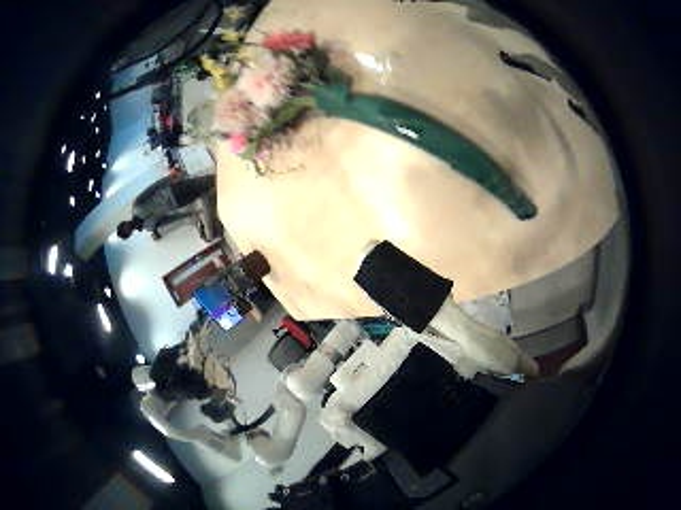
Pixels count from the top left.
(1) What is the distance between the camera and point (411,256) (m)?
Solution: 0.246 m
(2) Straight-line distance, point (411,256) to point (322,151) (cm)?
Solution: 22.8 cm
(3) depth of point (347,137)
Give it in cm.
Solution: 20.5 cm
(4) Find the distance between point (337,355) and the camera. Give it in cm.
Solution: 48.3 cm
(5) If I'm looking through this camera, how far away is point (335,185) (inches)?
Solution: 10.4 in
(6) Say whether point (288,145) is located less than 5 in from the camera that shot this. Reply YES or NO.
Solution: NO
